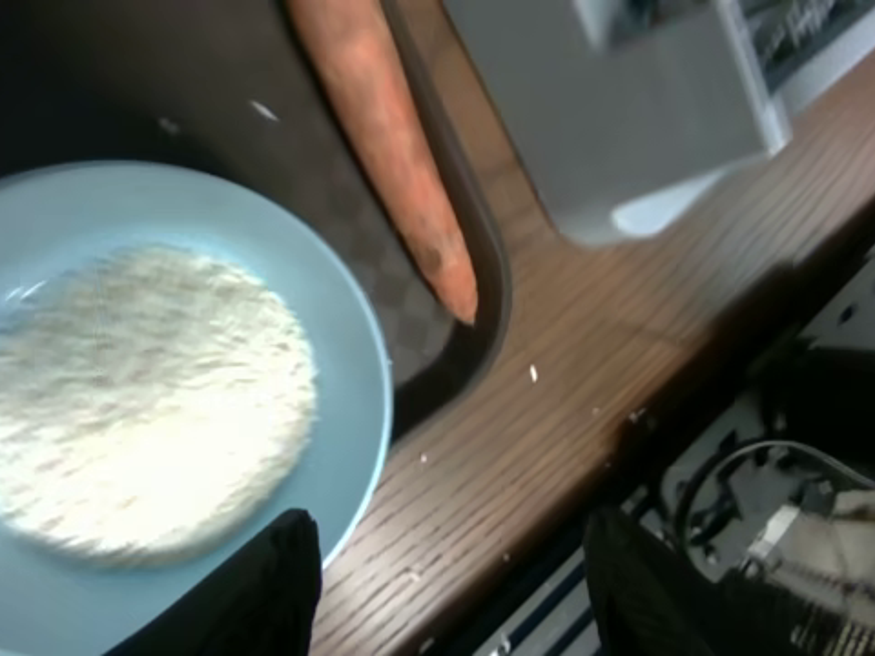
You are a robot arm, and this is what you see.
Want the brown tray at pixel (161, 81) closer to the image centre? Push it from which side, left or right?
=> left
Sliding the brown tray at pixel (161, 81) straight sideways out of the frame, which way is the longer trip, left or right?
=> right
